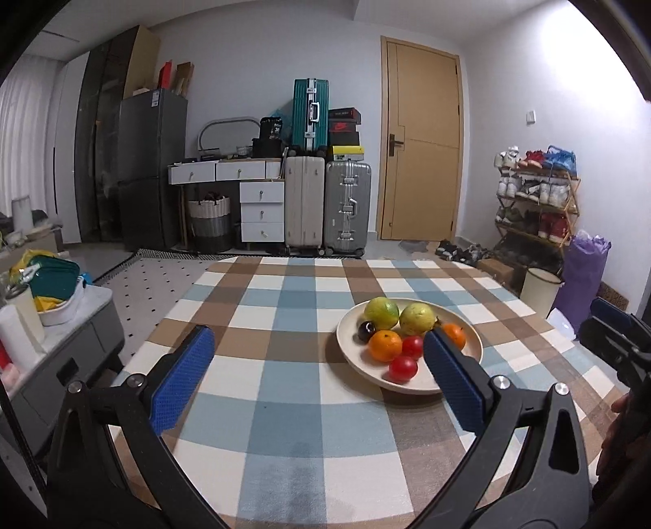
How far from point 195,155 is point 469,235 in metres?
3.16

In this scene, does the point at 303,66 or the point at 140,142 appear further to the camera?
the point at 303,66

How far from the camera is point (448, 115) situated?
225.2 centimetres

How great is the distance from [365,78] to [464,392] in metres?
2.81

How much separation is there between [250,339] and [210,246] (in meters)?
1.95

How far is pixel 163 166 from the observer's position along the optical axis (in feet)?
6.18

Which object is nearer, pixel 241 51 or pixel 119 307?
pixel 119 307

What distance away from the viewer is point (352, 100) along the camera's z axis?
2.19m

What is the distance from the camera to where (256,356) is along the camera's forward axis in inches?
11.73

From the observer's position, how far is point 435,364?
96 millimetres

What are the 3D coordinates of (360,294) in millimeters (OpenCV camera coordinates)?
(81, 77, 477)

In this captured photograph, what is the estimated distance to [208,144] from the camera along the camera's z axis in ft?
7.47

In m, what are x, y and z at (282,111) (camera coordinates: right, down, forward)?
(-0.366, -1.443, 2.211)

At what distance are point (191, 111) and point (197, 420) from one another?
2873mm

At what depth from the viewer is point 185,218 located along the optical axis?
216.9 cm

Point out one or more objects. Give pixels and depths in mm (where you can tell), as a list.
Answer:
- checked table [285,406]: 224 mm
- grey cabinet [61,358]
- cream plate [348,345]
- shoe rack [529,204]: 1221 mm

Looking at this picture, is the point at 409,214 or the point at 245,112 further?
the point at 409,214

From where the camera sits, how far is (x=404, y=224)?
8.760ft
